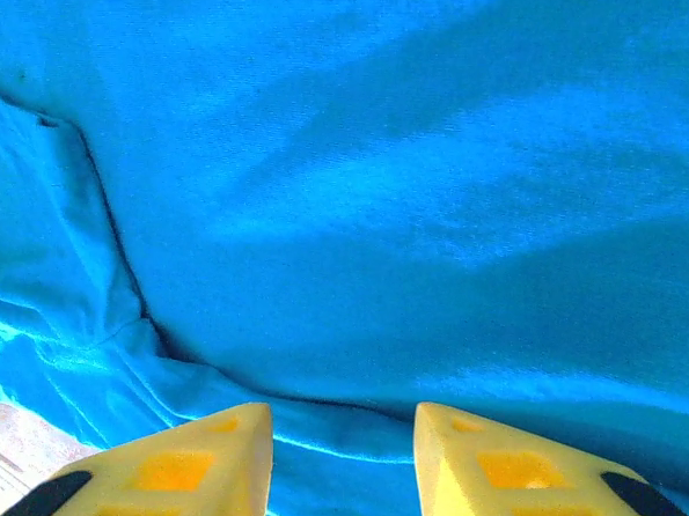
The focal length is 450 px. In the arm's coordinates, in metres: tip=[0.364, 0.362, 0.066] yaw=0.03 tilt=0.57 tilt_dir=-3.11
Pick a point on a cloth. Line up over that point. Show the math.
Cloth: pixel (342, 203)
Spot straight below the gripper: (415, 339)
Gap right in the image ≈ -0.023 m
Gap up in the image ≈ 0.033 m
Image right, in the arm's axes = (cos(yaw), sin(yaw)) = (cos(0.03), sin(0.03)) = (1.000, 0.030)
Image up, in the arm's axes = (-sin(yaw), cos(yaw)) = (-0.030, 1.000)
Move = gap right · image right + gap up · image up = -0.023 · (1.000, 0.030) + 0.033 · (-0.030, 1.000) = (-0.024, 0.032) m
Goal = tip + move = (0.364, 0.362) + (-0.024, 0.032) = (0.340, 0.394) m
Length of the move = √((-0.024)² + 0.032²) = 0.040 m
Lined up before moving (within 0.02 m)? 0.040 ≥ 0.02, so no
